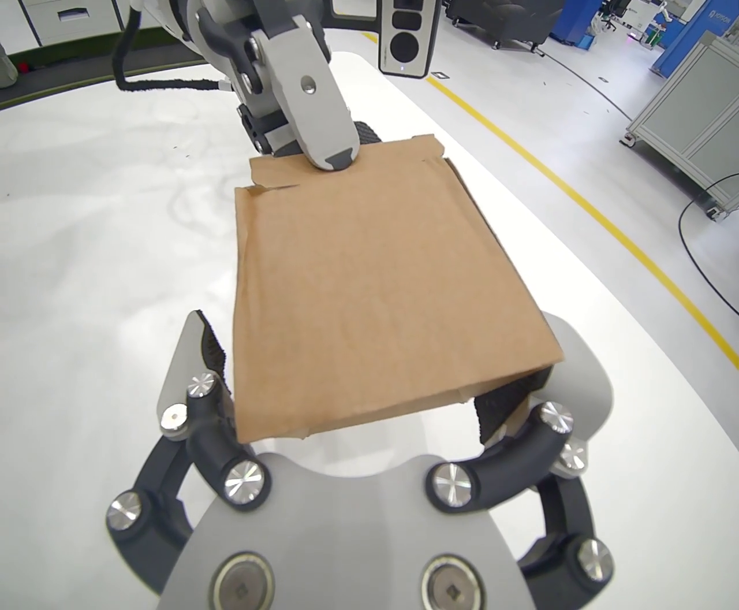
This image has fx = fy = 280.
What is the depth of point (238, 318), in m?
0.076
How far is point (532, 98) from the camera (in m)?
2.179
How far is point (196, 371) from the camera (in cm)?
8.5
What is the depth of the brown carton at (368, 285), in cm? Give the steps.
Physical size ≈ 8.1 cm
Endpoints: (236, 303), (513, 266)
Size in the image = √((513 - 236)² + (303 - 266)²) = 279 px
Depth = focal length · physical size / size in the image = 280 · 8.1 / 279 = 8.1 cm
